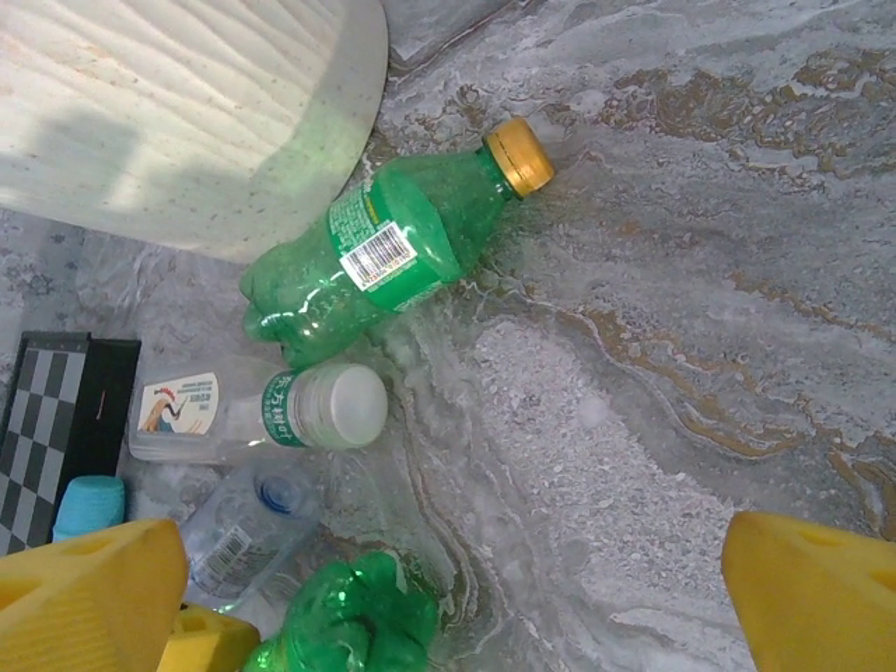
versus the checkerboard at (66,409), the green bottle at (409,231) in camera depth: closer
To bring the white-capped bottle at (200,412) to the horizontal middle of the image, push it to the right.
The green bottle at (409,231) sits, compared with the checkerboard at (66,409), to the right in the photo.
